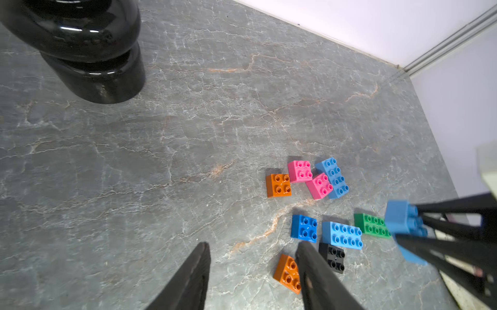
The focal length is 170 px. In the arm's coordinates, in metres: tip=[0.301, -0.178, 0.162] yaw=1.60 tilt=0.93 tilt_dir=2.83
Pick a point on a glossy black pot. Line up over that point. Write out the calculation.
Glossy black pot: at (83, 33)
Going straight down, the gripper lands at: (203, 239)
Error right in the image ≈ -0.133 m
Error up in the image ≈ 0.159 m
Image right, in the arm's axes = (cos(yaw), sin(yaw)) = (cos(1.60), sin(1.60)) = (-0.029, 1.000)
Image up, in the arm's axes = (-sin(yaw), cos(yaw)) = (-1.000, -0.029)
Move = error right × image right + error up × image up = -0.133 × (-0.029, 1.000) + 0.159 × (-1.000, -0.029) = (-0.155, -0.138) m
Target = tip + move = (0.301, -0.178) + (-0.155, -0.138) = (0.146, -0.316) m
Distance to move = √((-0.155)² + (-0.138)²) = 0.208 m
Lined up already (within 0.02 m)? 0.208 ≥ 0.02, so no
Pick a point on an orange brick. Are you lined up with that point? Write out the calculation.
Orange brick: at (277, 181)
Going straight down, the gripper lands at: (203, 239)
Error right in the image ≈ 0.096 m
Error up in the image ≈ 0.072 m
Image right, in the arm's axes = (cos(yaw), sin(yaw)) = (cos(1.60), sin(1.60)) = (-0.029, 1.000)
Image up, in the arm's axes = (-sin(yaw), cos(yaw)) = (-1.000, -0.029)
Move = error right × image right + error up × image up = 0.096 × (-0.029, 1.000) + 0.072 × (-1.000, -0.029) = (-0.075, 0.094) m
Target = tip + move = (0.301, -0.178) + (-0.075, 0.094) = (0.226, -0.084) m
Distance to move = √((-0.075)² + 0.094²) = 0.120 m
Lined up (within 0.02 m)? 0.120 ≥ 0.02, so no
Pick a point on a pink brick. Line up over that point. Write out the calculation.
Pink brick: at (320, 187)
Going straight down, the gripper lands at: (203, 239)
Error right in the image ≈ 0.180 m
Error up in the image ≈ 0.070 m
Image right, in the arm's axes = (cos(yaw), sin(yaw)) = (cos(1.60), sin(1.60)) = (-0.029, 1.000)
Image up, in the arm's axes = (-sin(yaw), cos(yaw)) = (-1.000, -0.029)
Move = error right × image right + error up × image up = 0.180 × (-0.029, 1.000) + 0.070 × (-1.000, -0.029) = (-0.075, 0.178) m
Target = tip + move = (0.301, -0.178) + (-0.075, 0.178) = (0.226, 0.000) m
Distance to move = √((-0.075)² + 0.178²) = 0.193 m
Lined up already (within 0.02 m)? 0.193 ≥ 0.02, so no
